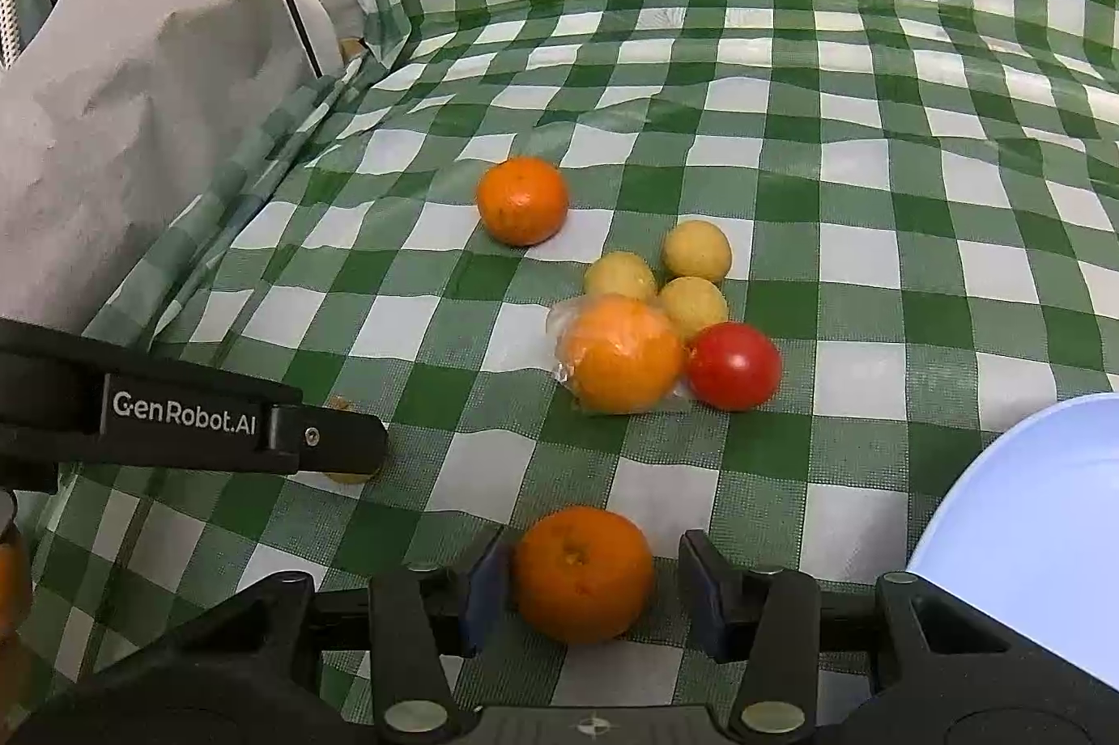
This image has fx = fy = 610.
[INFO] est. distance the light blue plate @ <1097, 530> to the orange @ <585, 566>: 7 inches
